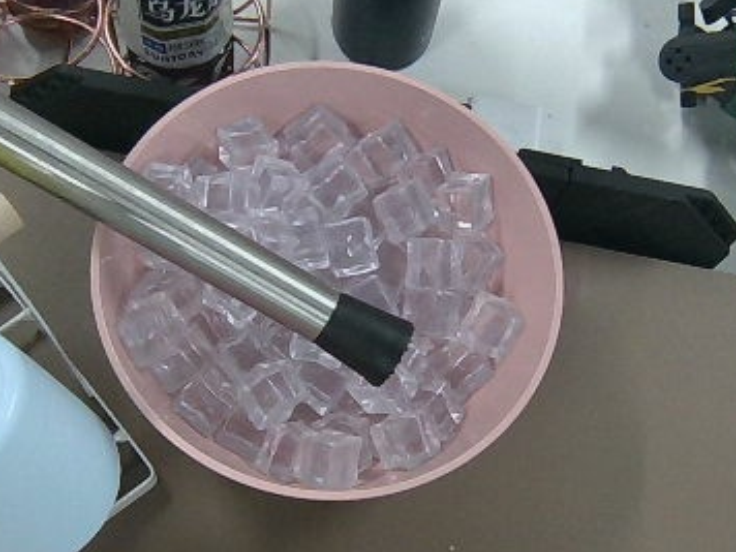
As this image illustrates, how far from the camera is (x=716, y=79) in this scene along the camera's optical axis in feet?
2.207

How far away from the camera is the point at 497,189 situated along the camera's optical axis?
453 mm

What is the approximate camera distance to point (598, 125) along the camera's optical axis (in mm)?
686

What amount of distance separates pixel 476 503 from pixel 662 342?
0.138m

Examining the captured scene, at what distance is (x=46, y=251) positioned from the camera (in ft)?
1.644

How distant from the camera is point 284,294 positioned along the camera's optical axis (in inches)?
15.55

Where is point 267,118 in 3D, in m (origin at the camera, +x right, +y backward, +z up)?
(-0.047, -0.459, 0.073)

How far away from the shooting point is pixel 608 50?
71.2cm

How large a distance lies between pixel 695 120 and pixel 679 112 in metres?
0.013

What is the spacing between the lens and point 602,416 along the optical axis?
19.47 inches

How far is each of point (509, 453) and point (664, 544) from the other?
0.296ft

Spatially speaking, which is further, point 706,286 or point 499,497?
point 706,286

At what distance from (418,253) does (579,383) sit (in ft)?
0.394

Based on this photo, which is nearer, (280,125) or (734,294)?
(280,125)

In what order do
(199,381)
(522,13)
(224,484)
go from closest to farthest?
(199,381) → (224,484) → (522,13)

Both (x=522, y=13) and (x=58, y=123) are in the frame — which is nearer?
(x=58, y=123)

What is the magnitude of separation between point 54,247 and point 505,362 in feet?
0.786

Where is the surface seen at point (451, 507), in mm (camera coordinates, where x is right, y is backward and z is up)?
(42, -468, -115)

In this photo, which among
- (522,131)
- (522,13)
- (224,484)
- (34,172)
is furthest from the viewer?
(522,13)

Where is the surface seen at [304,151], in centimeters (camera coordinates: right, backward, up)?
(-3.0, -46.3, 5.8)

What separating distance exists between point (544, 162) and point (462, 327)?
105mm

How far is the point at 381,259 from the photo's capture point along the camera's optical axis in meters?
0.452

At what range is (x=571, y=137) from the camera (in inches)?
26.77
